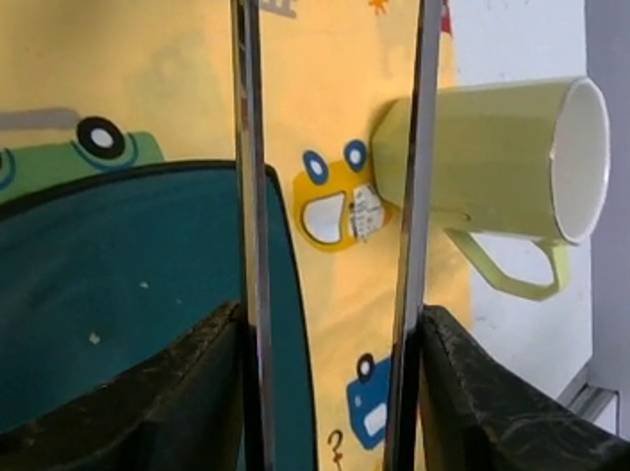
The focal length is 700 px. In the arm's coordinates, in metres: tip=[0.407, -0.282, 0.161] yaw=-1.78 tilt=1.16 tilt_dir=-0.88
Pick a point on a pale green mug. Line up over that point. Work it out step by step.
Pale green mug: at (497, 163)
Where the gripper would land: (332, 319)
Error right in the picture: about 0.197 m
Error up in the picture: about 0.037 m
Picture right, in the arm's axes = (cos(yaw), sin(yaw)) = (cos(-1.78), sin(-1.78)) = (-0.208, -0.978)
Picture up, in the arm's axes = (-sin(yaw), cos(yaw)) = (0.978, -0.208)
Move = error right * picture right + error up * picture up = 0.197 * (-0.208, -0.978) + 0.037 * (0.978, -0.208) = (-0.005, -0.200) m
Goal = tip + move = (0.407, -0.282) + (-0.005, -0.200) = (0.402, -0.482) m
Length of the move = sqrt((-0.005)^2 + (-0.200)^2) = 0.200 m
Lined up before moving (within 0.02 m)? 0.200 >= 0.02, so no
